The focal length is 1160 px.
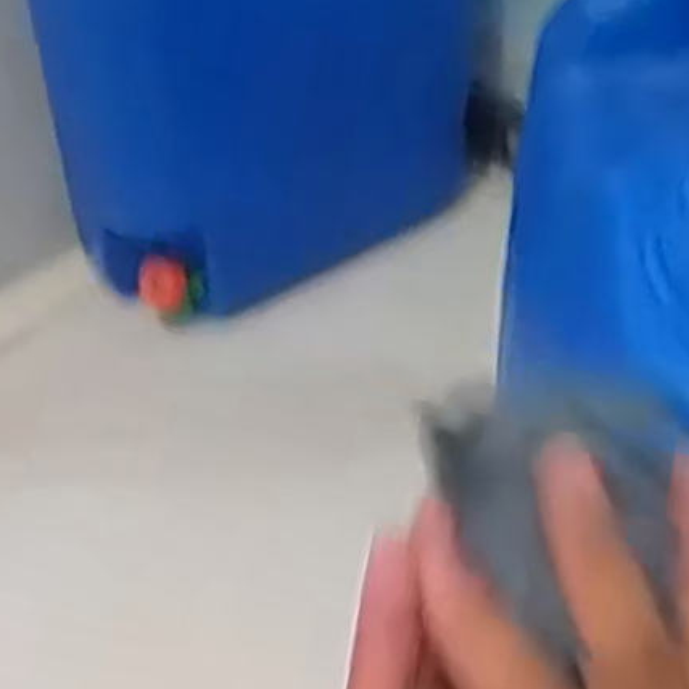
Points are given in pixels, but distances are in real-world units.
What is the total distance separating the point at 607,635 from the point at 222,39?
59.2 cm

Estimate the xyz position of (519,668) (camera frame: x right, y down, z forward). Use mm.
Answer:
(44, 81, 308)

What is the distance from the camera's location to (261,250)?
35.20 inches

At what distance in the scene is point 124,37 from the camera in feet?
2.60

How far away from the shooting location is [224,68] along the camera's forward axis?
2.665 ft

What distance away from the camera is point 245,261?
894 millimetres

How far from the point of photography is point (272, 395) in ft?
2.94

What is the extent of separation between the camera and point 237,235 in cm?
87.9

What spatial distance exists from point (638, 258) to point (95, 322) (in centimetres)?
64.6

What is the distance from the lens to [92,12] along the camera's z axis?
0.78m

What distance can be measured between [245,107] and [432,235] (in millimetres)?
201

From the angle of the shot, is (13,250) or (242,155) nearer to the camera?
(242,155)

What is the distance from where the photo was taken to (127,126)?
843 millimetres

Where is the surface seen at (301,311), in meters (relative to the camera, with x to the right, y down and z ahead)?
(-0.034, -0.027, 0.921)

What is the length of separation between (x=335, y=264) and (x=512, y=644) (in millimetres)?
640

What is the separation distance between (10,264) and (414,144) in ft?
1.14

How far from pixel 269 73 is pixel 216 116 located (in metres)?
0.05

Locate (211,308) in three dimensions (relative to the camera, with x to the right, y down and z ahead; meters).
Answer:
(-0.106, -0.029, 0.924)

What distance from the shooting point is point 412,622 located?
31.8cm
